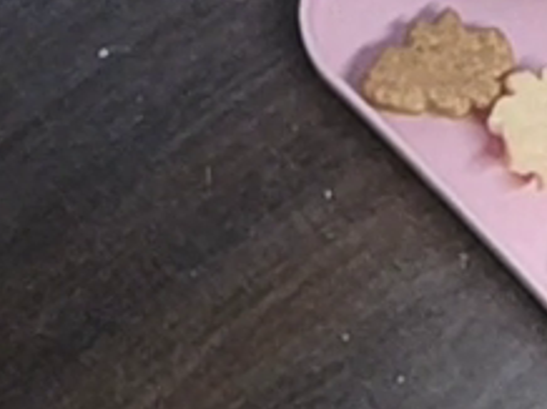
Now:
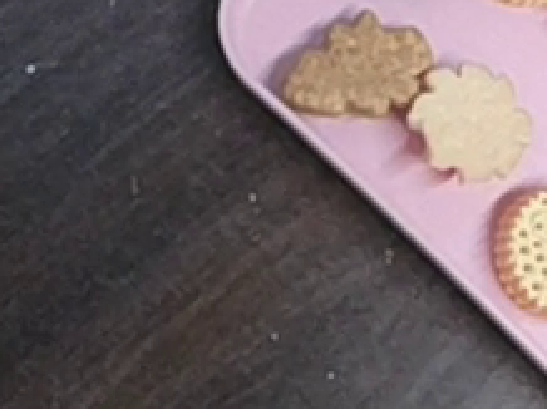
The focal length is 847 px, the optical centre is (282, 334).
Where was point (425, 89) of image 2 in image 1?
[506, 91]
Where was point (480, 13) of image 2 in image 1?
out of view
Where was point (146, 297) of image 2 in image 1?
[216, 291]
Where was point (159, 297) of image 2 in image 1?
[229, 291]
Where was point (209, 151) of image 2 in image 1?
[285, 145]
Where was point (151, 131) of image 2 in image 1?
[227, 122]
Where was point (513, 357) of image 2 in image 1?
out of view
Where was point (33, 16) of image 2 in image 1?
out of view
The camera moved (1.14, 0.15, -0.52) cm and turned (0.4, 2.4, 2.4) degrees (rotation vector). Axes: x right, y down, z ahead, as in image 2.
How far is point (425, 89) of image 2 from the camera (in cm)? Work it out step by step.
Match in image 1: (506, 91)
Lens distortion: too large to triangulate
Depth: about 28.1 cm
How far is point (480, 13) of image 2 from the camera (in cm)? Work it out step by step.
Match in image 1: out of view, so can't triangulate
Depth: about 29.5 cm
